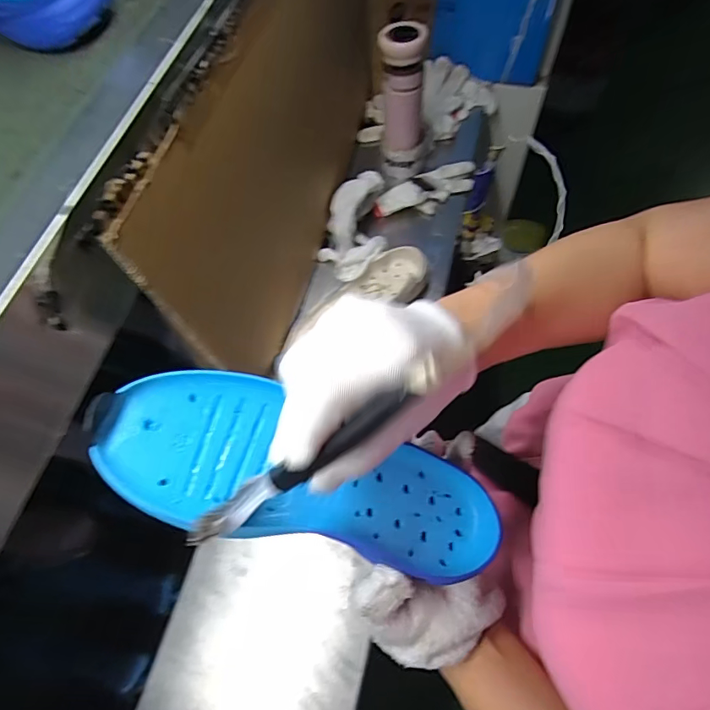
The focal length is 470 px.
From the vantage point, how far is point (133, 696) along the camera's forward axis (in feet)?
1.85

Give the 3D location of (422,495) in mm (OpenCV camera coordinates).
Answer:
(45, 95, 319)

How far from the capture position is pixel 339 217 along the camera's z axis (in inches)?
30.01

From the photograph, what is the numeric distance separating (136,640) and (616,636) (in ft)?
1.92

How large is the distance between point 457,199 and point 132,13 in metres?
0.57

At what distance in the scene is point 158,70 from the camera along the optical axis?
35.5cm

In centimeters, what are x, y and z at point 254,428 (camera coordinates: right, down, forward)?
(-6.4, 4.6, 30.0)

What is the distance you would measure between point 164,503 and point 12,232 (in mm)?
190

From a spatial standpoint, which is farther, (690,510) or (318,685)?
(318,685)

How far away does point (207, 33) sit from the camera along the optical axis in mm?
400

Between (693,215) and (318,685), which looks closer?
(693,215)

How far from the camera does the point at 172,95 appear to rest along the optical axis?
1.207 feet

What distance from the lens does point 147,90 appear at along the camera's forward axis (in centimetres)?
34.9

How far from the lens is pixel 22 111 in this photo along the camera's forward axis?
0.35 m

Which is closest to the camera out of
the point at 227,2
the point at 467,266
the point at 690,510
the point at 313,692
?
the point at 690,510

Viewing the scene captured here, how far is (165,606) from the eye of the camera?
0.61 metres

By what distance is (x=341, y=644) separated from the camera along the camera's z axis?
21.34 inches

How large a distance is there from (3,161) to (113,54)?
130 mm

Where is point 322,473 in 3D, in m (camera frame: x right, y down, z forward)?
(-0.016, 0.059, 0.234)

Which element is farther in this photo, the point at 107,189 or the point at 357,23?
the point at 357,23

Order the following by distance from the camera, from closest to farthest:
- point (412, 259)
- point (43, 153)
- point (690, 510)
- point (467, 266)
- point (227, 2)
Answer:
point (690, 510) → point (43, 153) → point (227, 2) → point (412, 259) → point (467, 266)

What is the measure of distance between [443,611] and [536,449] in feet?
0.52

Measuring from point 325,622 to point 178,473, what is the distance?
1.238ft
